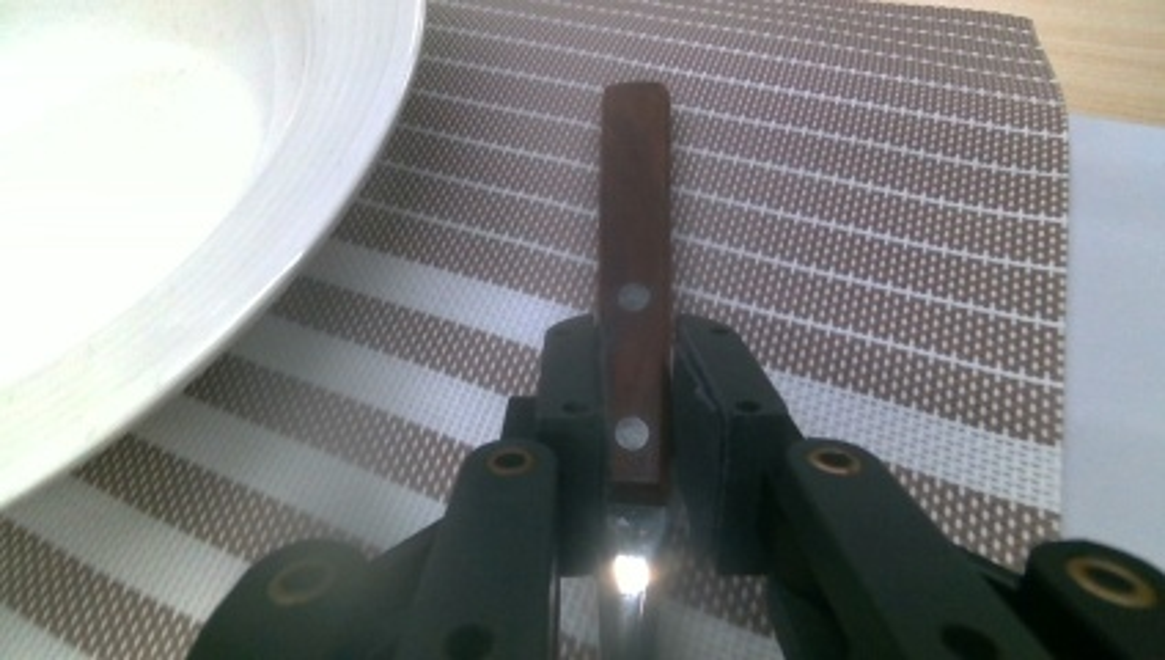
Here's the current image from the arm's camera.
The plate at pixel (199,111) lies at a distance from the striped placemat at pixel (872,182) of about 16.7 centimetres.
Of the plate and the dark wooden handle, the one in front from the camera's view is the dark wooden handle.
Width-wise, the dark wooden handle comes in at 1.1 centimetres.
